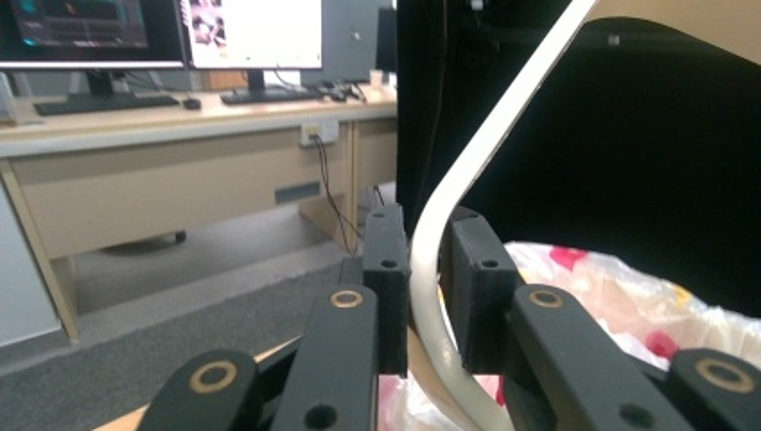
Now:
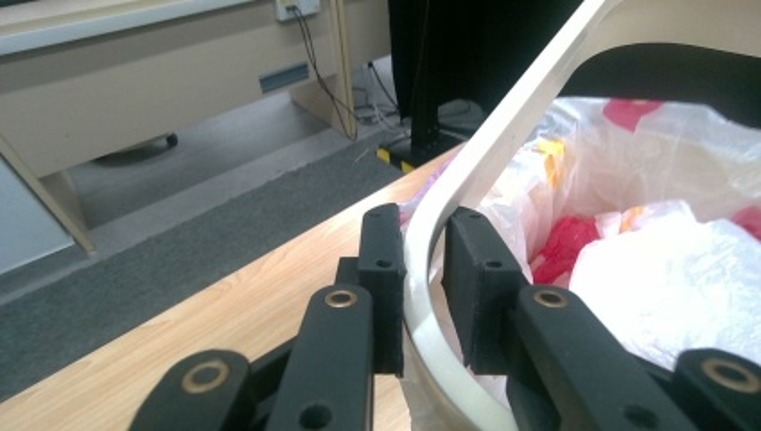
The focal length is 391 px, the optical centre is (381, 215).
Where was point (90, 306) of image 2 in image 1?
[57, 398]
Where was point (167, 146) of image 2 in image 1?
[175, 242]
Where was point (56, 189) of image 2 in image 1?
[61, 272]
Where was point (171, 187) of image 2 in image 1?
[170, 281]
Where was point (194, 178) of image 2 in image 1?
[194, 275]
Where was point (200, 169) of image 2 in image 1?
[201, 267]
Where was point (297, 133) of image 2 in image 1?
[299, 242]
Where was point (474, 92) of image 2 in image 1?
hidden
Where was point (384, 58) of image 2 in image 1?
[389, 183]
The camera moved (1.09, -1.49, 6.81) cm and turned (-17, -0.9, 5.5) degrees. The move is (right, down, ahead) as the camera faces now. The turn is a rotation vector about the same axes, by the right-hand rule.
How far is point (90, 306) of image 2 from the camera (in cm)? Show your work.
Same point in image 1: (57, 398)
Lens distortion: small
Corrected for the turn = (57, 398) rotated by (17, 0.9, -5.5) degrees = (109, 295)
Shift in x = 109 − 90 = 19 px
Pixels from centre = 109 − 381 = -272 px
Depth = (focal length × move right − pixels from centre × move ahead) / shift = (391 × 1.09 − (-272) × 6.81) / 19 = (426.19 − (-1852.32)) / 19 = 2278.51 / 19 = 119.9 cm
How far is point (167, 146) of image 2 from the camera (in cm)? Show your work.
Same point in image 1: (175, 242)
Lens distortion: small
Corrected for the turn = (175, 242) rotated by (17, 0.9, -5.5) degrees = (177, 145)
Shift in x = 177 − 167 = 10 px
Pixels from centre = 177 − 381 = -204 px
Depth = (focal length × move right − pixels from centre × move ahead) / shift = (391 × 1.09 − (-204) × 6.81) / 10 = (426.19 − (-1389.24)) / 10 = 1815.43 / 10 = 181.5 cm
